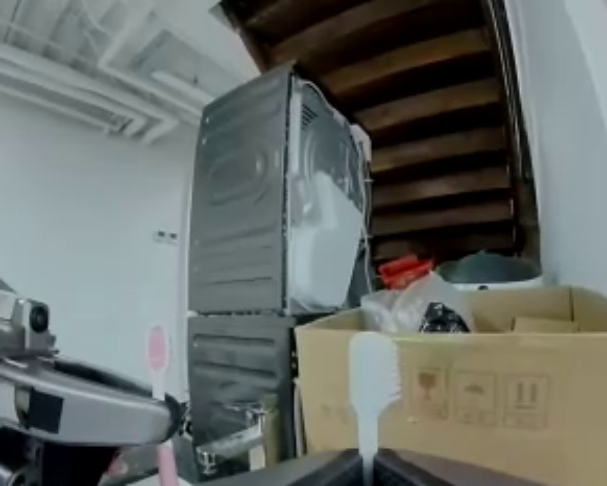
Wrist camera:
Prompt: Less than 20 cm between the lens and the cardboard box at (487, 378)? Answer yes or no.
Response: No.

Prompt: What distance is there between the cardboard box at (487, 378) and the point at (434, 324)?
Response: I get 27.7 cm.

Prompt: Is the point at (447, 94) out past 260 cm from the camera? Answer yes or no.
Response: No.

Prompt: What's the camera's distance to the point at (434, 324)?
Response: Somewhere near 57.0 cm.

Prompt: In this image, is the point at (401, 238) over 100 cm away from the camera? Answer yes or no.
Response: Yes.

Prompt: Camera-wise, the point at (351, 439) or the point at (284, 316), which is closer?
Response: The point at (351, 439) is closer to the camera.

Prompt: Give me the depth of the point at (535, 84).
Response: That's 121.6 cm.

